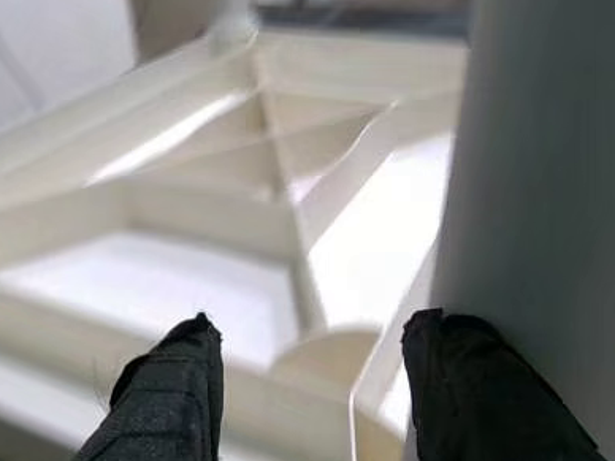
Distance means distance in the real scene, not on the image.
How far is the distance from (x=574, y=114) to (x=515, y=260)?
2.0 cm

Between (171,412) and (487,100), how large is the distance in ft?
0.18

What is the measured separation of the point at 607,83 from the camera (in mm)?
75

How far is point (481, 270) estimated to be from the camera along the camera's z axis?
0.09 m

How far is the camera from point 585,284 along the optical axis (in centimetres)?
8.4

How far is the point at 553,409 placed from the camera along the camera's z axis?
0.07 metres

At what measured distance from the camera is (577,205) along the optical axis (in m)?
0.08

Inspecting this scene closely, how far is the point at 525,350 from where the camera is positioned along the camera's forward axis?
0.294ft

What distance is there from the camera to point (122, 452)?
0.06m

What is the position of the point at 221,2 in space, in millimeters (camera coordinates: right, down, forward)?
(-73, -190, 544)

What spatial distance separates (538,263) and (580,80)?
23mm

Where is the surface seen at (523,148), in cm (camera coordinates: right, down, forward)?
(2.6, -1.0, 8.0)

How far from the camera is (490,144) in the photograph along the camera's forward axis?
0.273 ft

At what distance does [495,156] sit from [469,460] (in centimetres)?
3.7

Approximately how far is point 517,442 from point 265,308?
0.622 feet

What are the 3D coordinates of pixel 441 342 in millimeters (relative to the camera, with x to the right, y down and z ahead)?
(18, 15, 88)

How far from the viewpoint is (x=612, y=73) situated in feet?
0.24
